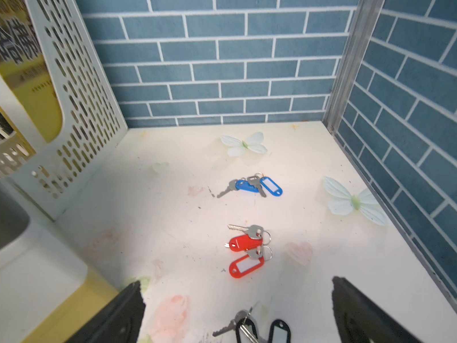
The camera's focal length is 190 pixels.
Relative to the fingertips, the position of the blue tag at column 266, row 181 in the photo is higher.
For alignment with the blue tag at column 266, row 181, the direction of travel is right.
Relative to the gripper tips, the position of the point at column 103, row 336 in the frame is lower.
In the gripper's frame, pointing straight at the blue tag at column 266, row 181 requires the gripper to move down.
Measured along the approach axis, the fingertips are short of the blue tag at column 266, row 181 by 262 millimetres.
